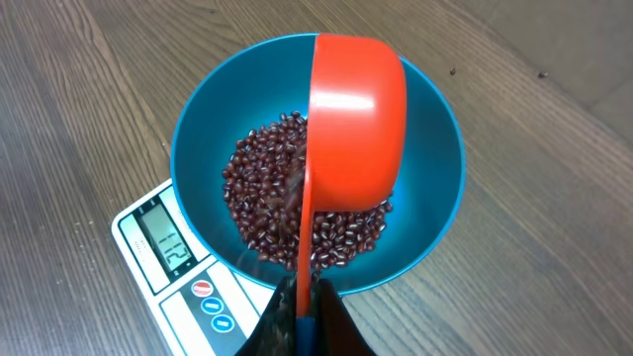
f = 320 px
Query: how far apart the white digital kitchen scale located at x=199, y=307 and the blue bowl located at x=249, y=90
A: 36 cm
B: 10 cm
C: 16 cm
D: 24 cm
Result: C
